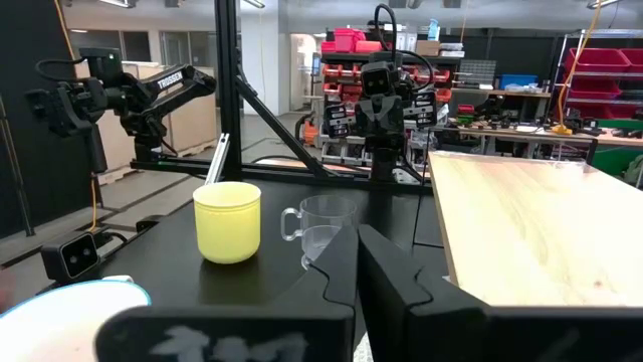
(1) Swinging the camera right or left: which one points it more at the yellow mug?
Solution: Left
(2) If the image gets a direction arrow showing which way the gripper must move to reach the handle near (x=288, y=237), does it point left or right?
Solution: Left
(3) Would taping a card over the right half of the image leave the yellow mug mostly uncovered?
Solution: Yes
